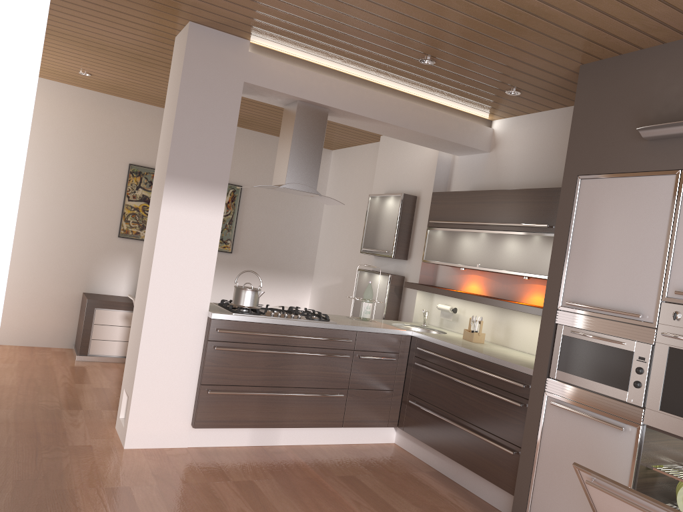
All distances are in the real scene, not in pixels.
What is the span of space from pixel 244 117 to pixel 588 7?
422 centimetres

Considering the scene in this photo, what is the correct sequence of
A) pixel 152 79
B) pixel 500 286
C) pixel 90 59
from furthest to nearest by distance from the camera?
pixel 152 79, pixel 90 59, pixel 500 286

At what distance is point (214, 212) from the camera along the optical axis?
12.6 ft

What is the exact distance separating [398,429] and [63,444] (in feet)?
7.82

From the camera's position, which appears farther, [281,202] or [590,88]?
[281,202]

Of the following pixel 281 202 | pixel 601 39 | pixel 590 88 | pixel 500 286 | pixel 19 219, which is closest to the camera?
pixel 601 39

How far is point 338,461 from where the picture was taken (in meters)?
4.06

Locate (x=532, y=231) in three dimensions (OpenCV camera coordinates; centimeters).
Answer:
(128, -17, 396)

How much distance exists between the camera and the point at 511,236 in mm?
4127

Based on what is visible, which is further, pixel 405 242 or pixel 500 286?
pixel 405 242

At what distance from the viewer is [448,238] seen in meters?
4.73

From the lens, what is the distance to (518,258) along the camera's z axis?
405 cm

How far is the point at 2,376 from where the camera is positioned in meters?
4.84

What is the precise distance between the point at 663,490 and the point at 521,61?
244 cm

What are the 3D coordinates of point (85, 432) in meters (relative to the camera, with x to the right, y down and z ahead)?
(-1.67, 1.16, 3.87)

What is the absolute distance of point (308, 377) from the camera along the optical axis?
164 inches

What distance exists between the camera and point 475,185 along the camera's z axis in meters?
5.01

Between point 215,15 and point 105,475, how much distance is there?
2716mm

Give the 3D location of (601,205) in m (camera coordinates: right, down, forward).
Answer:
(1.40, -0.27, 3.18)

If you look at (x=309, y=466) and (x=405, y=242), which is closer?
(x=309, y=466)

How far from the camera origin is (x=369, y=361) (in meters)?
4.40

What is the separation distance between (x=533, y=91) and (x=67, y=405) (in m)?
4.01

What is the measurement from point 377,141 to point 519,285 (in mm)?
2731
